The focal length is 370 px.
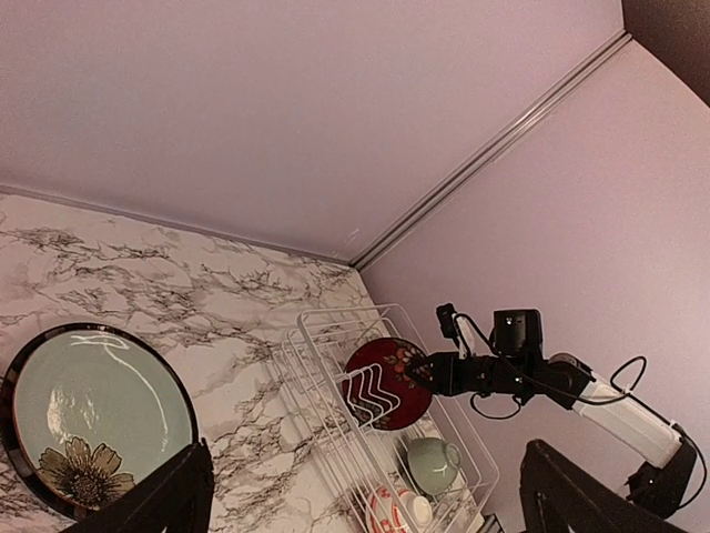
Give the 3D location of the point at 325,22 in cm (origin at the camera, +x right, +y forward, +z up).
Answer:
(-5.0, 42.8, 33.9)

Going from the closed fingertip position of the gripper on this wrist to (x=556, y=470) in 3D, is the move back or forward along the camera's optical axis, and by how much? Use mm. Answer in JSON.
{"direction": "back", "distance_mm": 20}

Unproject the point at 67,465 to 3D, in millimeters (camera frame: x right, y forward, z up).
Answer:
(-277, 243, -180)

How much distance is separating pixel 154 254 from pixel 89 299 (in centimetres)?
14.4

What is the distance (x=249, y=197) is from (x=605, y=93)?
817 millimetres

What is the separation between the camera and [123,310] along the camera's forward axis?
0.418 meters

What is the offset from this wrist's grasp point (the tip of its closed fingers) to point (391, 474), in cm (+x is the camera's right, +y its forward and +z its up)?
(4.9, 49.3, -29.5)

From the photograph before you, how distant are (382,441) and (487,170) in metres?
0.645

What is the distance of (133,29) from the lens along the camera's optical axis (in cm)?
31.6

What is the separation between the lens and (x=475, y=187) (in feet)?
2.806

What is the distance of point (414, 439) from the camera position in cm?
64.8

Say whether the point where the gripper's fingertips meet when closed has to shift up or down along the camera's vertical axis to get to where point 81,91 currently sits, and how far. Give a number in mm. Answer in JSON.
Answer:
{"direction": "up", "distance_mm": 280}

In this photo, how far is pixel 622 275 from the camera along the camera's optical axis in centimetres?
63.7

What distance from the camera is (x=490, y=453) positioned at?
2.440 feet

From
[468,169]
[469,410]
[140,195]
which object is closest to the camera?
[140,195]

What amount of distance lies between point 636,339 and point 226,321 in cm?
76.1

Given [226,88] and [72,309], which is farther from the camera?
[226,88]

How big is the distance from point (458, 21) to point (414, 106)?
0.585ft

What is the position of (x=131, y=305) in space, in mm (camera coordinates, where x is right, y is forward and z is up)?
(-306, 431, -42)

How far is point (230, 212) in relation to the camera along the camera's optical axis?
0.648m

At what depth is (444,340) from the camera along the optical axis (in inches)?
33.75

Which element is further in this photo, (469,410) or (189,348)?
(469,410)

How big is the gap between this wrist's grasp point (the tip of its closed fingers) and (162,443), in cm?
36.7

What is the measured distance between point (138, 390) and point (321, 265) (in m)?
0.542

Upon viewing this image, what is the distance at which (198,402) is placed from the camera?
42.4cm

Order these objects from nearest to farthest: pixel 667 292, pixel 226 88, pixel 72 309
pixel 72 309, pixel 226 88, pixel 667 292

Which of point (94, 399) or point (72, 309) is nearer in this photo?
point (94, 399)
